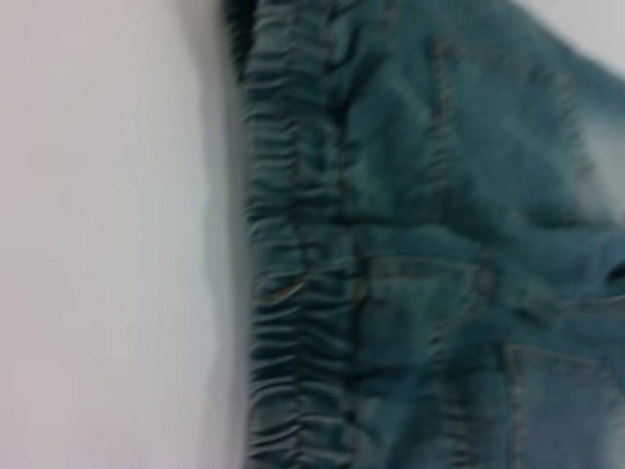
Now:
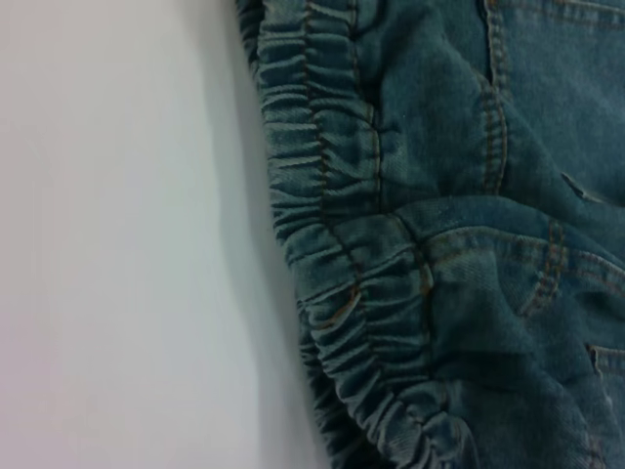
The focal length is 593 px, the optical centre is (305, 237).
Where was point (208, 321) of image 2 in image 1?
[190, 293]
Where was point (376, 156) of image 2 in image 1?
[340, 168]
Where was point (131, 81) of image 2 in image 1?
[139, 85]
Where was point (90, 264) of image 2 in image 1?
[95, 234]
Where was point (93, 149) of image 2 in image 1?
[104, 138]
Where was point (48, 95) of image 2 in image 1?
[70, 89]
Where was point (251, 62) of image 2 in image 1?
[240, 80]
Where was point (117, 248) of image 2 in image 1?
[119, 223]
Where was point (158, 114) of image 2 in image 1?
[160, 115]
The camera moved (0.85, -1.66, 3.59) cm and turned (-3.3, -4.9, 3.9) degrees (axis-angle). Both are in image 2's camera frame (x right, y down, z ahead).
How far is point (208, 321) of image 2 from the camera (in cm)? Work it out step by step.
Match in image 1: (190, 293)
Lens distortion: small
Corrected for the turn = (190, 293) rotated by (3.3, 4.9, -3.9) degrees = (245, 264)
Parallax in y = 264 - 321 = -57 px
Pixels from centre = 264 - 237 = 27 px
Depth = (focal length * move down - pixels from centre * move ahead) / parallax = (593 * (-1.66) - 27 * 3.59) / (-57) = (-984.38 - 96.93) / (-57) = -1081.31 / (-57) = 19.0 cm
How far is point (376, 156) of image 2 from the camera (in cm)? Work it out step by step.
Match in image 1: (340, 168)
Lens distortion: small
Corrected for the turn = (340, 168) rotated by (3.3, 4.9, -3.9) degrees = (386, 128)
Parallax in y = 128 - 156 = -28 px
Pixels from centre = 128 - 237 = -109 px
Depth = (focal length * move down - pixels from centre * move ahead) / parallax = (593 * (-1.66) - (-109) * 3.59) / (-28) = (-984.38 - (-391.31)) / (-28) = -593.07 / (-28) = 21.2 cm
